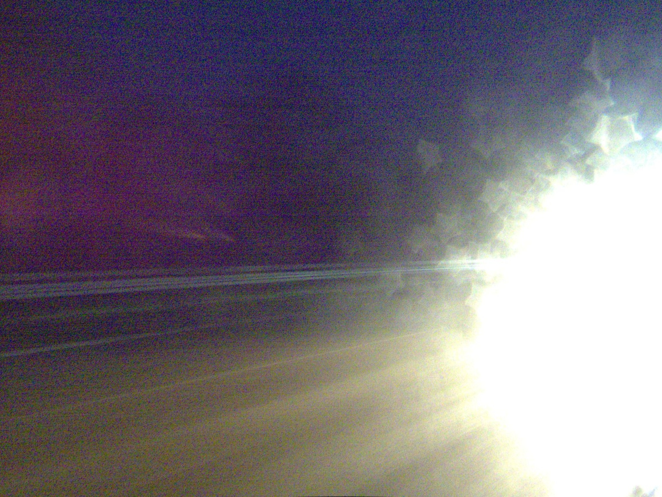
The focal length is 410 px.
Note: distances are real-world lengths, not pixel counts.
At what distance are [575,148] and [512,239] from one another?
16246 millimetres

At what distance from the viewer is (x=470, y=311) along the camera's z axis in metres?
9.43

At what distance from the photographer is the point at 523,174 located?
3001 cm

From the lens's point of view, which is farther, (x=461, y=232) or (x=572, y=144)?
(x=572, y=144)

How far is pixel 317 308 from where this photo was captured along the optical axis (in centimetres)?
988

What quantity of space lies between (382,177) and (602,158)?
23770mm

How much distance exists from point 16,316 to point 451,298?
34.0ft

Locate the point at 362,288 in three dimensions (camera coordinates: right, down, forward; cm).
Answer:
(114, 137, 1468)

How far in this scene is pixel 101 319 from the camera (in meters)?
9.91

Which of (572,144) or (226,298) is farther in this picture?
(572,144)

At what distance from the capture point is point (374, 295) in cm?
1265

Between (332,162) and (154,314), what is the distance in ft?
36.9

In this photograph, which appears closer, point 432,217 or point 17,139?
point 17,139

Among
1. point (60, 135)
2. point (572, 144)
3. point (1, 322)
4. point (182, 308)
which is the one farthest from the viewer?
point (572, 144)

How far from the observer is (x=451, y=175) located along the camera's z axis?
1252 inches

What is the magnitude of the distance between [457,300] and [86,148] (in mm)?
12930

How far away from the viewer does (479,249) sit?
1251 inches

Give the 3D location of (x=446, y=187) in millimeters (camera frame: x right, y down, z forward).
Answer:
(9142, -4613, 32091)

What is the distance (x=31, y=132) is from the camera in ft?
43.6

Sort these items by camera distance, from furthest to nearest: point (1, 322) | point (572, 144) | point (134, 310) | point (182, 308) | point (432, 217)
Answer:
point (572, 144) > point (432, 217) > point (182, 308) > point (134, 310) > point (1, 322)

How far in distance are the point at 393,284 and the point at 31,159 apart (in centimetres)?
1278

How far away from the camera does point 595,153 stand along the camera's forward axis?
140ft

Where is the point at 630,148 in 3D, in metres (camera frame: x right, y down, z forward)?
(28.73, -9.22, 38.28)
